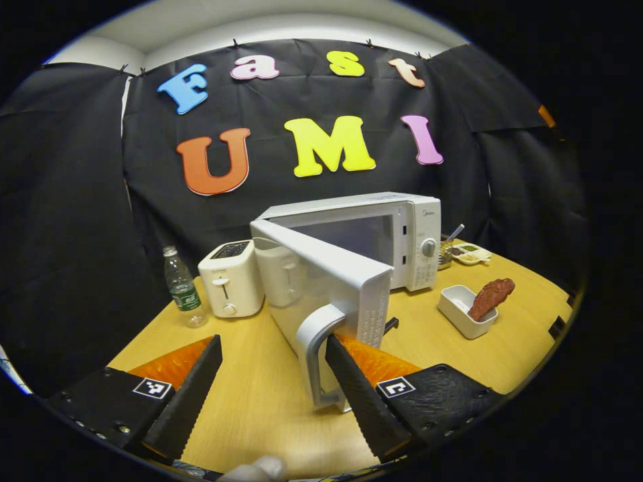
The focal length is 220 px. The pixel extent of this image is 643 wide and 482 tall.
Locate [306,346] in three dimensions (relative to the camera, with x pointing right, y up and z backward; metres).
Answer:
(-0.007, -0.081, -0.129)

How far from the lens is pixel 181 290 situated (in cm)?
35.5

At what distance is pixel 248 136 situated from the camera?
2.335ft

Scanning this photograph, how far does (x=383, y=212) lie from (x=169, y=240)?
77.7cm

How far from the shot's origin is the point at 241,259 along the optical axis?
1.367 feet

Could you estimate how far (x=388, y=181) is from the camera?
858 millimetres

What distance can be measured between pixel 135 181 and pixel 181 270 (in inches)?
23.69

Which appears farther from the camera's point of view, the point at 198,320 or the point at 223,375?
the point at 198,320

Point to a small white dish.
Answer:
[458, 309]

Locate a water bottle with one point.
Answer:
(181, 288)

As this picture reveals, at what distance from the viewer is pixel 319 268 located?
15.8 cm

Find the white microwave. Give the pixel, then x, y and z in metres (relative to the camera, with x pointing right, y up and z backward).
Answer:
[388,234], at (0.151, 0.016, -0.466)

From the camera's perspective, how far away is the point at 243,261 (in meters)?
0.413

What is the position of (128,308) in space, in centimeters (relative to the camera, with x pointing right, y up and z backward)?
(-71.4, -30.0, -52.8)

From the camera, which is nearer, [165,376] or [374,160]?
[165,376]

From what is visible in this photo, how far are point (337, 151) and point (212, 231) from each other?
616 millimetres

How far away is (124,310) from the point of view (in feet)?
1.654

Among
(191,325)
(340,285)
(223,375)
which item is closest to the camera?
(340,285)

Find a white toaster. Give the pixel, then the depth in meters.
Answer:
(230, 278), 0.400 meters

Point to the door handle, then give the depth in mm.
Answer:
[314,355], 129 mm

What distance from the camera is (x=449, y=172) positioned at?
0.847 metres

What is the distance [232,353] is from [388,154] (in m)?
0.952

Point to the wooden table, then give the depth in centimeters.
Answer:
(254, 402), 20.8 centimeters
